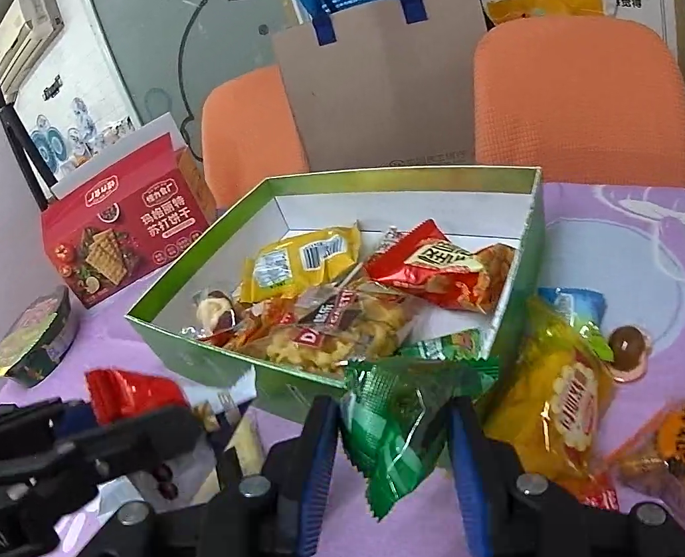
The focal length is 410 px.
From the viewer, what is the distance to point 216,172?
1.042 meters

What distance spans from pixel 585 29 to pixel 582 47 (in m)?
0.034

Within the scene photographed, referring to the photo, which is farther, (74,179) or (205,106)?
(205,106)

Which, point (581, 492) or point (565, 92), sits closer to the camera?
point (581, 492)

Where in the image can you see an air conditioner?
(26,30)

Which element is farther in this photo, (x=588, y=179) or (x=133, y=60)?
(x=133, y=60)

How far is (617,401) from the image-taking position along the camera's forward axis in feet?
0.601

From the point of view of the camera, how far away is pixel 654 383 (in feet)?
0.590

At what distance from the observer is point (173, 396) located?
14.0 cm

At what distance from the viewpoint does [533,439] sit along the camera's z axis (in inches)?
5.70

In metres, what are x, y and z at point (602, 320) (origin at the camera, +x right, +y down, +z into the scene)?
(0.169, 0.025, 0.228)

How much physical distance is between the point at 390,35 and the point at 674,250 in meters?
0.620

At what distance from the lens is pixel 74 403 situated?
14.5 centimetres

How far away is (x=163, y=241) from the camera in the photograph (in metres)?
0.501

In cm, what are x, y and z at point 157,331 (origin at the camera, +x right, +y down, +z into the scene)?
(-13.2, 3.5, 26.8)

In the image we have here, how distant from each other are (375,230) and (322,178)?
72 mm

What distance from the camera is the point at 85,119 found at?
1591mm

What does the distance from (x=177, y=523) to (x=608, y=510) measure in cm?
8.8
